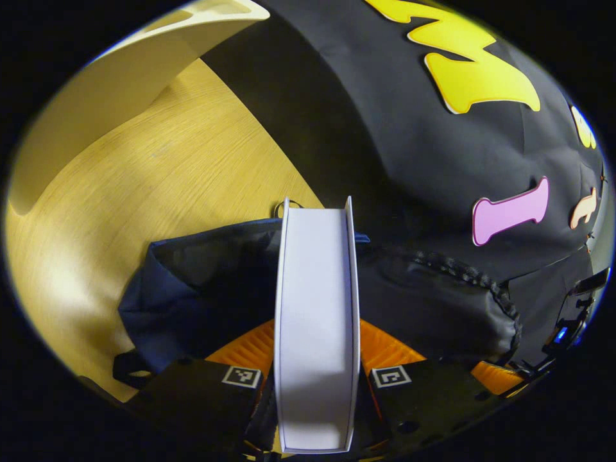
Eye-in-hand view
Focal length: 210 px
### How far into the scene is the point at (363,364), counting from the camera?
7.5 cm.

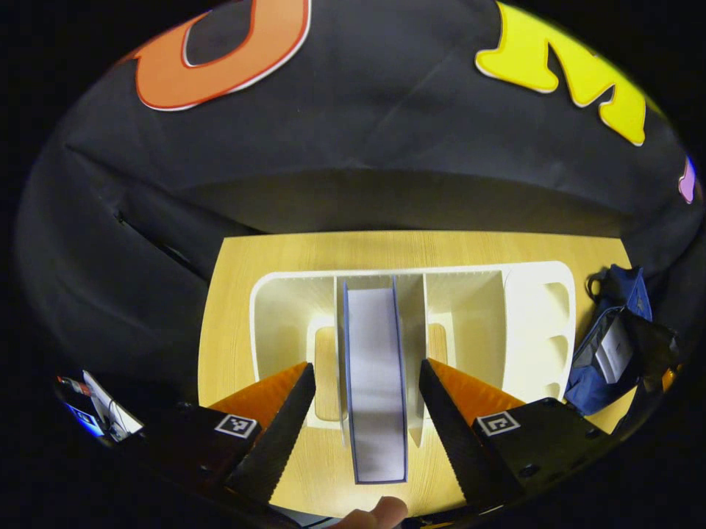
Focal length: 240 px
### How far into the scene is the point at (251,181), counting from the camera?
29.8 cm.

